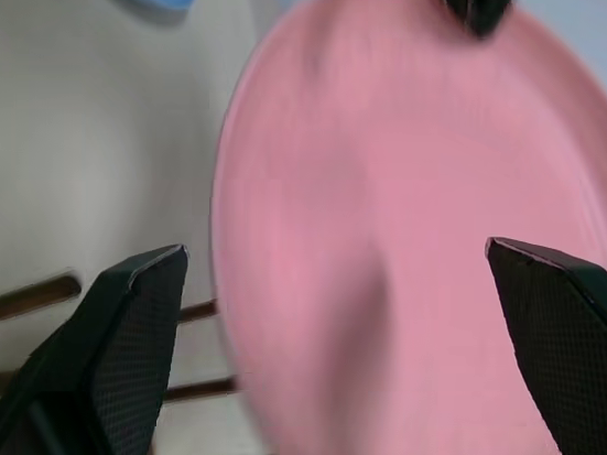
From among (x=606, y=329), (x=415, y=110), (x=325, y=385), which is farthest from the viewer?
(x=415, y=110)

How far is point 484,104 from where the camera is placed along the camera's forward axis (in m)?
0.18

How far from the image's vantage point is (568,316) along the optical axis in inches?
2.89

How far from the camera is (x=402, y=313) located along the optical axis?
0.14 meters

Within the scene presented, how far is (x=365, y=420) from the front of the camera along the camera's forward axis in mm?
123

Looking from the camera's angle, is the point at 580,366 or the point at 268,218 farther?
the point at 268,218

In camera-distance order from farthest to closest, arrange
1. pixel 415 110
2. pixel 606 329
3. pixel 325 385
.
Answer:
pixel 415 110 > pixel 325 385 > pixel 606 329

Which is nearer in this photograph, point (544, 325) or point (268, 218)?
point (544, 325)

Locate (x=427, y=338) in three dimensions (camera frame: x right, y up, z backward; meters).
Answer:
(0.039, -0.035, -0.138)

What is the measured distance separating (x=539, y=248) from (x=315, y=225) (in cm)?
6.3

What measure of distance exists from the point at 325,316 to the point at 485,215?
0.08m

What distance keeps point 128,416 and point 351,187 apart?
0.10 meters

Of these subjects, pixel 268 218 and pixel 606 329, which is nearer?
pixel 606 329

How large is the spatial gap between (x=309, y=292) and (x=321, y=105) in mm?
65

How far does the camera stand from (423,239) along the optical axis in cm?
14.7

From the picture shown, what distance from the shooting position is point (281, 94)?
13.9cm

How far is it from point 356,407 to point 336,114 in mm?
96

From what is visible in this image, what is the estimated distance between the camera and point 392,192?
154 mm

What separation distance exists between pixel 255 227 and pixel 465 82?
113 millimetres

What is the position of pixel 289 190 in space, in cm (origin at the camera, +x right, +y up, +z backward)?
(-0.4, 1.1, -13.2)

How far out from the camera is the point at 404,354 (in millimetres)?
133

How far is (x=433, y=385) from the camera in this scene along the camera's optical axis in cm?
13.4

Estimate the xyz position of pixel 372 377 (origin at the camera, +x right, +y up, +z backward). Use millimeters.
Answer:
(20, -44, -127)
